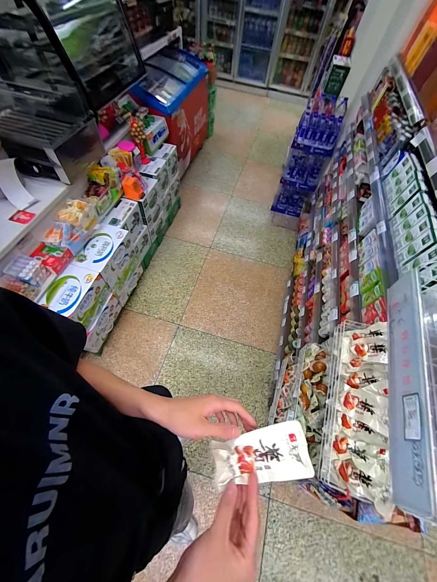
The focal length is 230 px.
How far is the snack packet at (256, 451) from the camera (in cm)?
36.3
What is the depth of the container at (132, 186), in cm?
158.7
